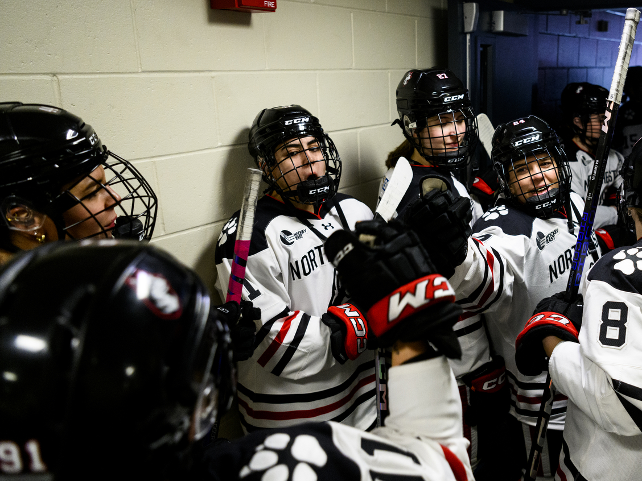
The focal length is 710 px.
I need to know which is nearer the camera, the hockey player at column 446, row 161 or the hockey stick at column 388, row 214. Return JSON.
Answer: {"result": "hockey stick"}
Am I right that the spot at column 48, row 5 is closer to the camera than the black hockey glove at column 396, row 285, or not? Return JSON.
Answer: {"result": false}
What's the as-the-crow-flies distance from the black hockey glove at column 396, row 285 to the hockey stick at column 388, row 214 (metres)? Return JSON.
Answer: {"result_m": 0.70}
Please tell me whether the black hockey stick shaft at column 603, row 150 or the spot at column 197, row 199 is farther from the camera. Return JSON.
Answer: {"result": "spot at column 197, row 199"}
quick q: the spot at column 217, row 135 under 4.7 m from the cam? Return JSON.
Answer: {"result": true}
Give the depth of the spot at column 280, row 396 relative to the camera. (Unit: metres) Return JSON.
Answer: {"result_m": 1.97}
